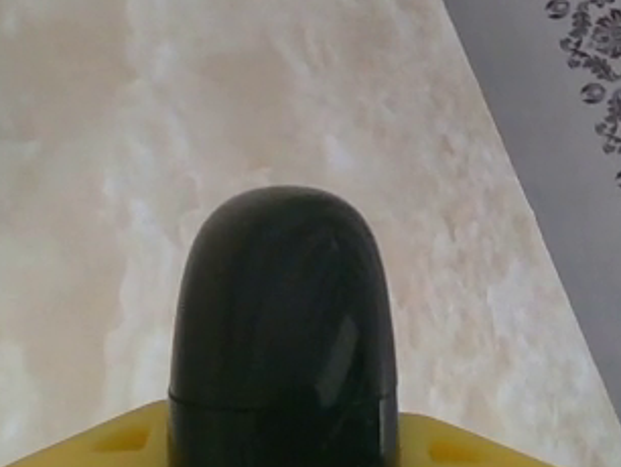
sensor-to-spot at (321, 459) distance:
64 mm
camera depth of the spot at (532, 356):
420 mm
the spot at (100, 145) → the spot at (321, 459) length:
168 mm
